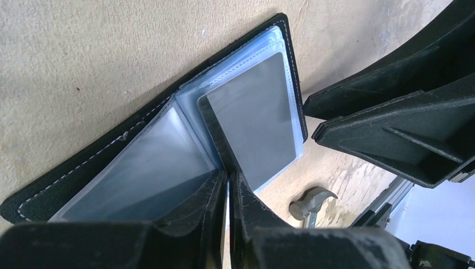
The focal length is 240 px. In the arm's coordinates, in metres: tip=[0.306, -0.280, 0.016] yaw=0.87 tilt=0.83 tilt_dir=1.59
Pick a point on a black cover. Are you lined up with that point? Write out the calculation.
Black cover: at (84, 168)
Spot straight below the gripper: (220, 171)
Offset right in the picture ~ -0.072 m
Offset up in the picture ~ 0.026 m
Picture right, in the arm's axes = (cos(yaw), sin(yaw)) = (cos(0.87), sin(0.87)) = (0.645, 0.764)
Picture up, in the arm's axes = (-sin(yaw), cos(yaw)) = (-0.764, 0.645)
Move = offset right * picture right + offset up * picture up = -0.072 * (0.645, 0.764) + 0.026 * (-0.764, 0.645) = (-0.066, -0.038) m
Target = tip + move = (0.306, -0.280) + (-0.066, -0.038) = (0.240, -0.318) m
Length of the move = sqrt((-0.066)**2 + (-0.038)**2) = 0.076 m
Lined up (within 0.02 m)? 0.076 >= 0.02, so no
